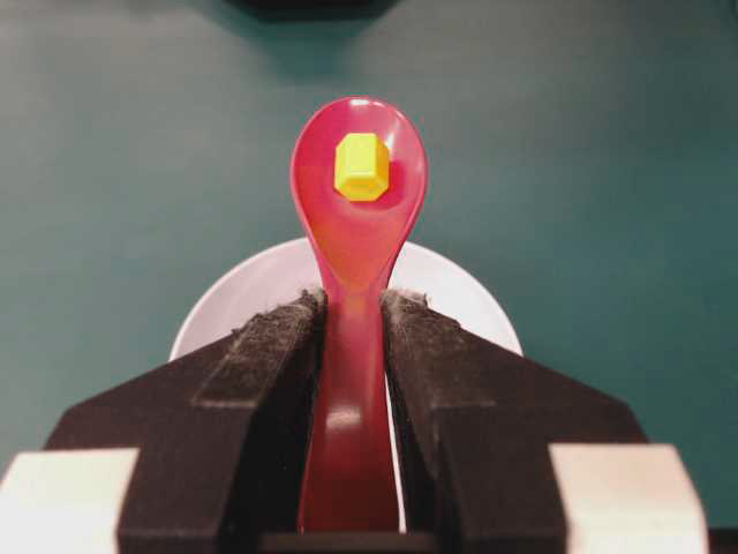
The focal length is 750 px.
What's the as-the-crow-flies distance from the surface at (111, 100) to the surface at (720, 178)? Report lengths in cm. 42.5 centimeters
What's the as-the-crow-flies distance from the surface at (661, 376) to the surface at (619, 49)? Report lengths in cm. 30.6 centimeters
What's the as-the-crow-flies distance from the surface at (102, 121) to the surface at (144, 133)? Report lengths in cm. 3.5 centimeters
What depth does the camera see the surface at (703, 105) at? Report lengths in cm. 54.5 centimeters
